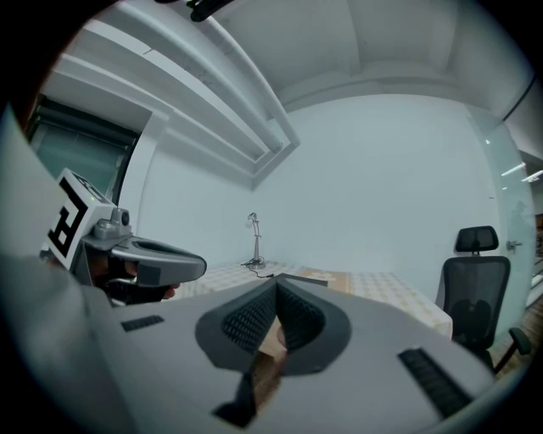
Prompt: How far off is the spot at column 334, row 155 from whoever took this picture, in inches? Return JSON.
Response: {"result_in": 37.8}

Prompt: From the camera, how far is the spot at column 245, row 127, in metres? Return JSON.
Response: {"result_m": 1.166}

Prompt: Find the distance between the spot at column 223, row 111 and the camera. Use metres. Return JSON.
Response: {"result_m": 0.926}

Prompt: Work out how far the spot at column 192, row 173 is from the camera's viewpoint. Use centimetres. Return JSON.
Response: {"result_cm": 78.8}

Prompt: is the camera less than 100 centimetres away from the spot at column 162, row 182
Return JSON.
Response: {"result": true}

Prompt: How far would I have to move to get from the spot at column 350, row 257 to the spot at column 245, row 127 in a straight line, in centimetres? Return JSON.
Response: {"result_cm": 153.2}

